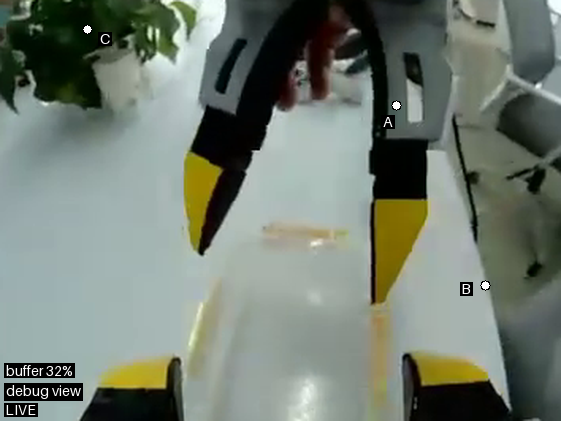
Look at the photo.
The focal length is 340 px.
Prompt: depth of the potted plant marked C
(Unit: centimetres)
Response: 39.9 centimeters

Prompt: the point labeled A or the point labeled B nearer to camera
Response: the point labeled A

